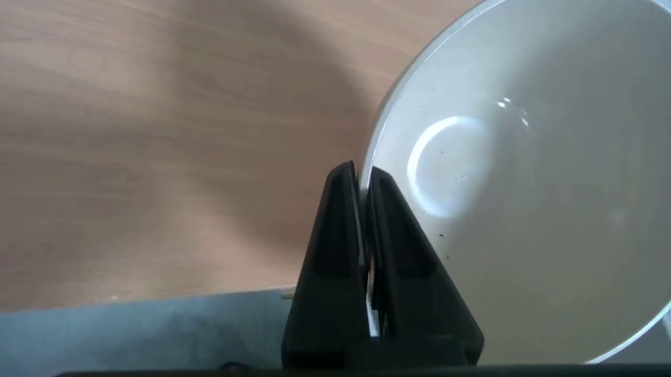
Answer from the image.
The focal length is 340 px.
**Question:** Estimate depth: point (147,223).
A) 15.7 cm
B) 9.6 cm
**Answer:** A)

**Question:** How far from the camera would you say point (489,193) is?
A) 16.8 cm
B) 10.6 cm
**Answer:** A)

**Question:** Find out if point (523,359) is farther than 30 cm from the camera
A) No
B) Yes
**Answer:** A)

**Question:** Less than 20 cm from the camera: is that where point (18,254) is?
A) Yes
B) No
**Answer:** A)

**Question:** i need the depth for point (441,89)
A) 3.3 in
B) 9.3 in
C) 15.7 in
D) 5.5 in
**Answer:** D)

